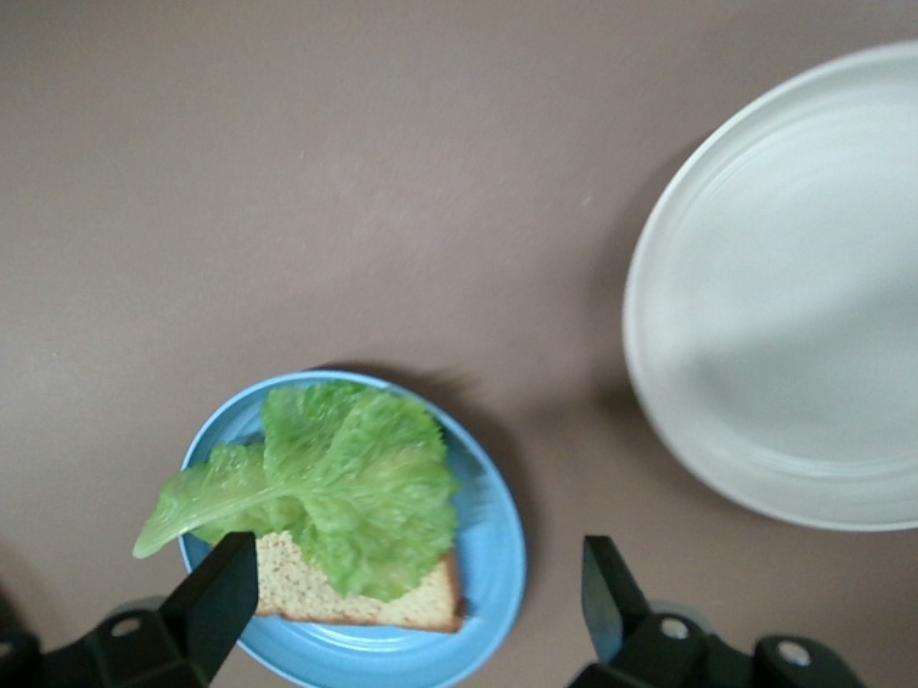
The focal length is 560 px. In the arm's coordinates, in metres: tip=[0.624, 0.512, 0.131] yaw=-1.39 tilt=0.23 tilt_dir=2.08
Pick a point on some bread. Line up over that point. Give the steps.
Bread: pixel (323, 602)
Where the gripper would land: (494, 410)
Gap right in the image ≈ -0.096 m
Gap up in the image ≈ -0.113 m
Image right, in the arm's axes = (cos(yaw), sin(yaw)) = (cos(-1.39), sin(-1.39)) = (0.180, -0.984)
Image up, in the arm's axes = (-sin(yaw), cos(yaw)) = (0.984, 0.180)
Move = gap right × image right + gap up × image up = -0.096 × (0.180, -0.984) + (-0.113) × (0.984, 0.180) = (-0.128, 0.074) m
Target = tip + move = (0.624, 0.512) + (-0.128, 0.074) = (0.496, 0.586) m
Length of the move = √((-0.128)² + 0.074²) = 0.148 m
Lined up before the move (within 0.02 m)? 0.148 ≥ 0.02, so no
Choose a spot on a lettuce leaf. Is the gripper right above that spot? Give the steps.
Lettuce leaf: pixel (332, 480)
Where the gripper would land: (494, 410)
Gap right in the image ≈ -0.074 m
Gap up in the image ≈ -0.026 m
Image right, in the arm's axes = (cos(yaw), sin(yaw)) = (cos(-1.39), sin(-1.39)) = (0.180, -0.984)
Image up, in the arm's axes = (-sin(yaw), cos(yaw)) = (0.984, 0.180)
Move = gap right × image right + gap up × image up = -0.074 × (0.180, -0.984) + (-0.026) × (0.984, 0.180) = (-0.039, 0.068) m
Target = tip + move = (0.624, 0.512) + (-0.039, 0.068) = (0.585, 0.580) m
Length of the move = √((-0.039)² + 0.068²) = 0.078 m
Lined up (within 0.02 m)? 0.078 ≥ 0.02, so no
